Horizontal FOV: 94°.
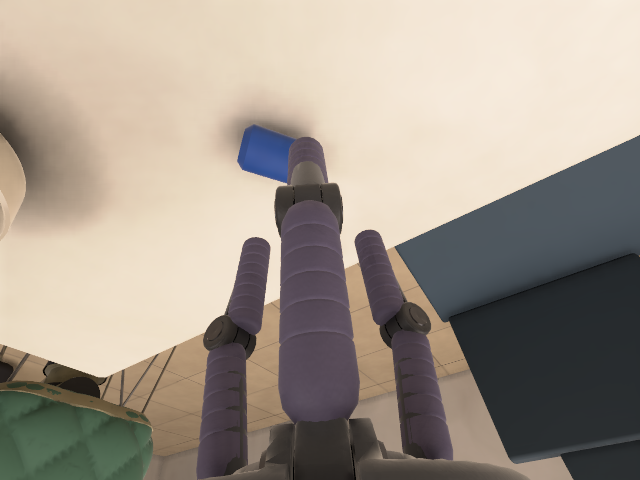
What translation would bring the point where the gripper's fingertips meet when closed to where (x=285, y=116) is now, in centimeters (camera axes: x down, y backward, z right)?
(-7.2, -4.9, -1.7)

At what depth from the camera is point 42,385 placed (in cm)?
51.8

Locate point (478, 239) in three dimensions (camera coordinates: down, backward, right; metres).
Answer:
(-0.001, -0.632, 0.336)

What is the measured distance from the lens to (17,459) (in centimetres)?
44.2

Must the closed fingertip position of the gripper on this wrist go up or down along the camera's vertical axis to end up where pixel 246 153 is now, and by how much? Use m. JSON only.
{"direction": "up", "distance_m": 0.045}

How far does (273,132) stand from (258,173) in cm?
2.5

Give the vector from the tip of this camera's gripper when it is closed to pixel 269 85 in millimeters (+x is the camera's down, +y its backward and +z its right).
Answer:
(-85, -37, -25)

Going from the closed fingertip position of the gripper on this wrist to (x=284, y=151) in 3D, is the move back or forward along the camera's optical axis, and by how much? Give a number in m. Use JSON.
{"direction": "forward", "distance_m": 0.039}

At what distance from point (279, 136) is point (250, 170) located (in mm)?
26

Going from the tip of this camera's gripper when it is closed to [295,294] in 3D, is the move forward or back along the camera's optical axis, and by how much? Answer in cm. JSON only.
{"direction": "back", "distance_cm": 7.8}

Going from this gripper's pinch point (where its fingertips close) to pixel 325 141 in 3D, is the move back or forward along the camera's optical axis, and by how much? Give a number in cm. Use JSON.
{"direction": "forward", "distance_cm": 6.2}

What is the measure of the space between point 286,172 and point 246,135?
0.098ft

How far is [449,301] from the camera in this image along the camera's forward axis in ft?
2.56

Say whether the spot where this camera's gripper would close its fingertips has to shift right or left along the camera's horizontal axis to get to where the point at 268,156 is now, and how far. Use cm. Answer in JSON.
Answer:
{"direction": "left", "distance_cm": 2.6}

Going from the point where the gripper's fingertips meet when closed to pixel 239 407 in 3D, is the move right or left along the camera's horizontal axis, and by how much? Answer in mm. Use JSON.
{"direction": "left", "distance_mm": 21}

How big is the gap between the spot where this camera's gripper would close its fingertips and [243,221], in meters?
0.12

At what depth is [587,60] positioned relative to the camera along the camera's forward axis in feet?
0.56

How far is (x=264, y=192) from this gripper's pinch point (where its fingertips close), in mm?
98

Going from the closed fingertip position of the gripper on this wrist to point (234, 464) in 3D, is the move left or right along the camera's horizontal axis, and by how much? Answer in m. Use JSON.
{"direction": "left", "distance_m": 0.019}

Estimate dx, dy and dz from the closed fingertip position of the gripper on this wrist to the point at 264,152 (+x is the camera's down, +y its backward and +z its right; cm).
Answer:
(-4.6, -3.6, -2.8)
